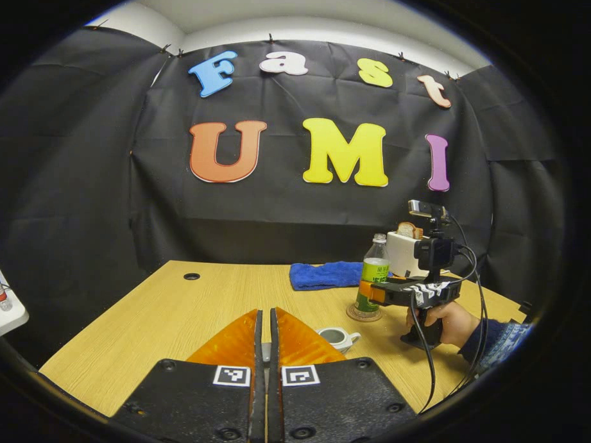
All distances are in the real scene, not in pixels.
* **spatial distance pixel <245, 213> to pixel <306, 136>:** 0.41 m
* **distance between pixel <382, 189> and pixel <196, 140>:** 0.77 m
* **d(pixel <137, 136>, pixel <412, 150>):** 1.18 m
* **camera depth of pixel <196, 140>:** 0.69 m
* **pixel <137, 136> z-depth:** 0.61 m
